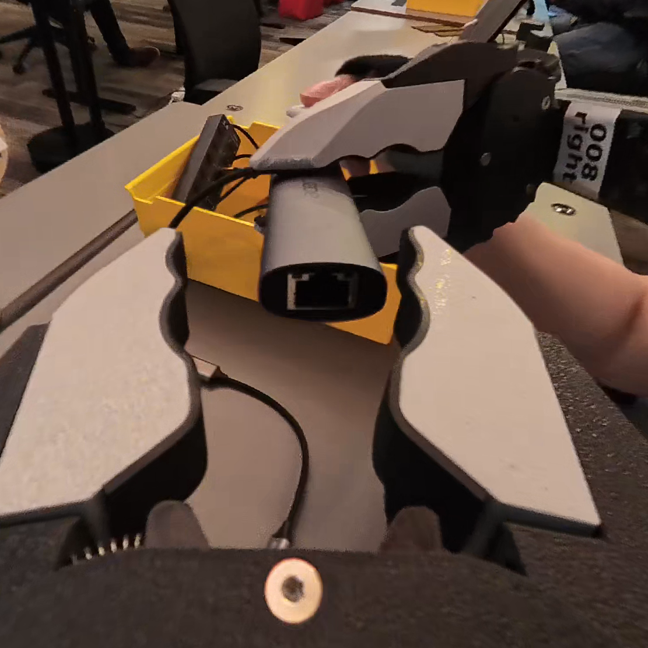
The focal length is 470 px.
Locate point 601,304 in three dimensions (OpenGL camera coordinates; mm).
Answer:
(226, 23, -402)

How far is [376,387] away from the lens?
428 millimetres

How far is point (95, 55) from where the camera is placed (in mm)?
2956

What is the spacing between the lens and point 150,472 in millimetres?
68

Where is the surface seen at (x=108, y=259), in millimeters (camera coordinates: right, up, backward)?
(-241, 77, -500)

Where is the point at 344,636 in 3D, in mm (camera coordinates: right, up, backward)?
(2, -30, -51)

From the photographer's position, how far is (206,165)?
48.6 cm

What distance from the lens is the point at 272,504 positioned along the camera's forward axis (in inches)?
13.71

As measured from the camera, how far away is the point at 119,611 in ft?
0.167

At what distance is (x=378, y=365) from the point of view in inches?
17.54

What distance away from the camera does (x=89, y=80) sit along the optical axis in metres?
0.909

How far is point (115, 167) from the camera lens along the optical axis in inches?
25.05
